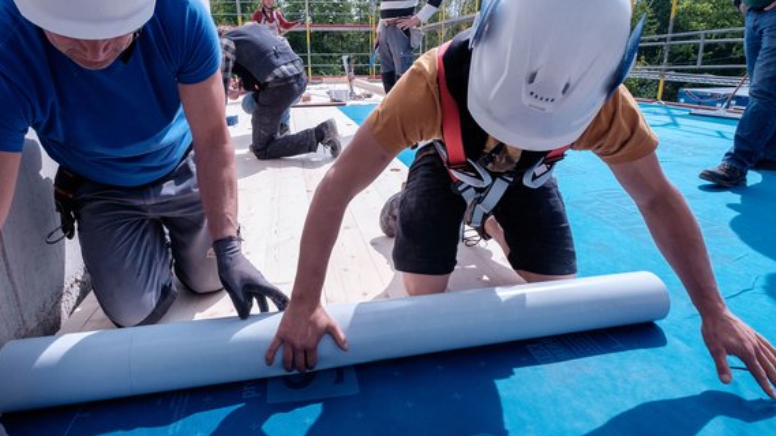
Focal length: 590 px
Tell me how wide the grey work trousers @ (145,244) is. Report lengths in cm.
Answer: 44.2 centimeters.
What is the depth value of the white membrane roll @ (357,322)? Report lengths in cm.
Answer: 114.5 centimeters.
